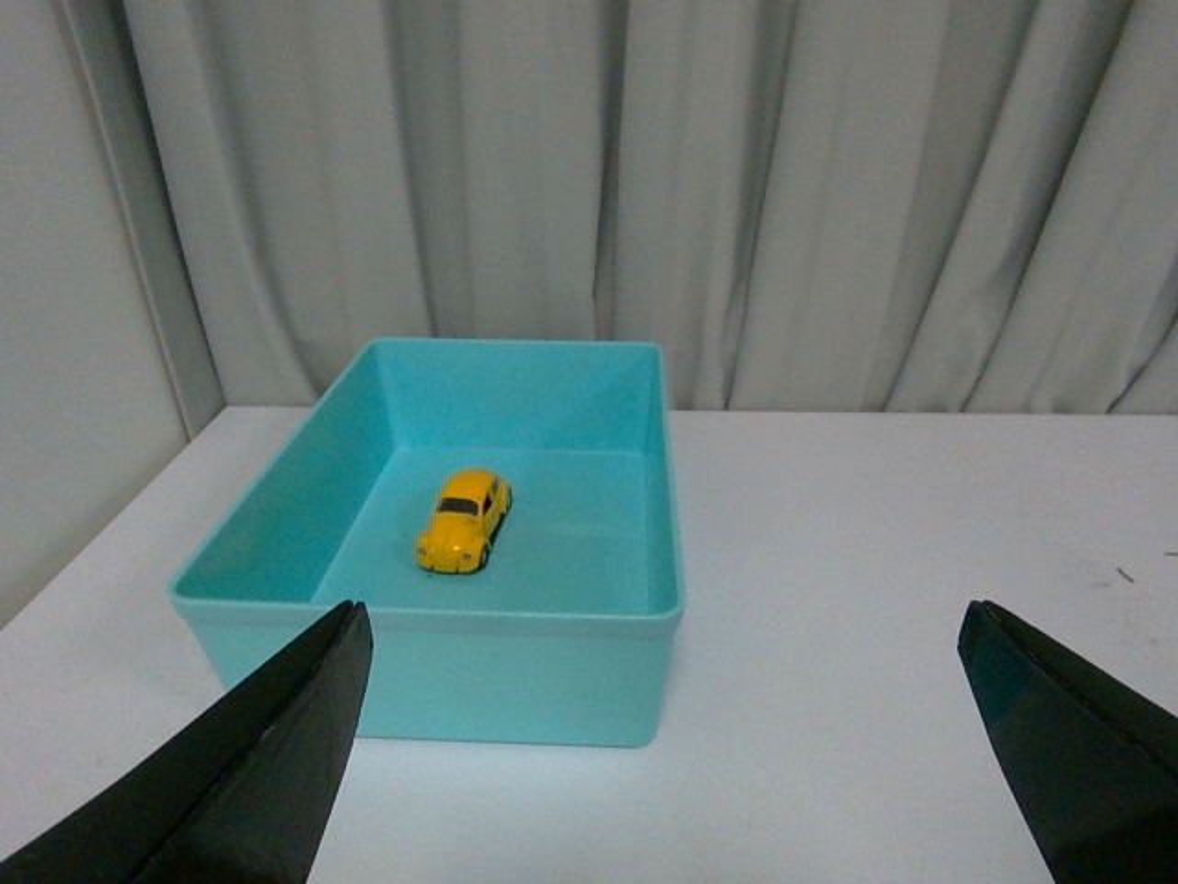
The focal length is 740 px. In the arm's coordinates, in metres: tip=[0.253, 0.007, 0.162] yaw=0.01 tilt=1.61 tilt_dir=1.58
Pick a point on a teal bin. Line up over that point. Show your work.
Teal bin: pixel (591, 673)
Going straight down, the gripper lands: below the image
Offset right in the image ≈ -0.003 m
Offset up in the image ≈ 0.172 m
Image right, in the arm's axes = (cos(yaw), sin(yaw)) = (cos(0.01), sin(0.01)) = (1.000, 0.010)
Image up, in the arm's axes = (-sin(yaw), cos(yaw)) = (-0.010, 1.000)
Move = offset right × image right + offset up × image up = -0.003 × (1.000, 0.010) + 0.172 × (-0.010, 1.000) = (-0.005, 0.172) m
Goal = tip + move = (0.253, 0.007) + (-0.005, 0.172) = (0.248, 0.179) m
Distance to move = √((-0.005)² + 0.172²) = 0.172 m
Lined up already (within 0.02 m)? 0.172 ≥ 0.02, so no
